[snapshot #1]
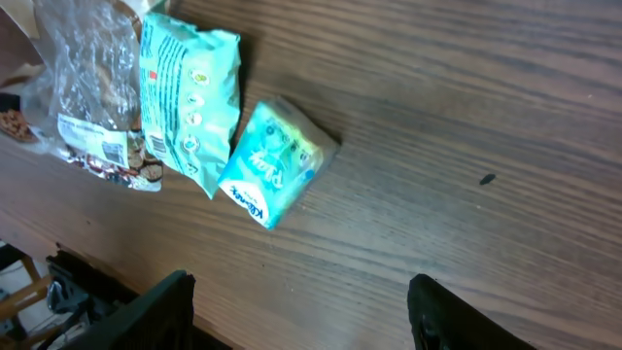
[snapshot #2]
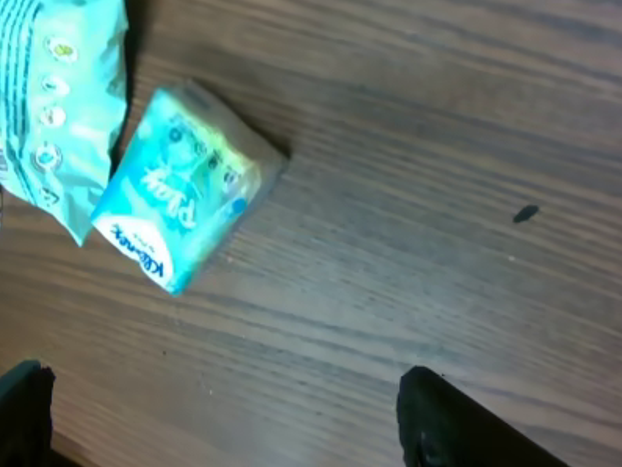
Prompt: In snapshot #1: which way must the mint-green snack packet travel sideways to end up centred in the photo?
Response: Right.

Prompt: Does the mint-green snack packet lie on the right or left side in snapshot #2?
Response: Left.

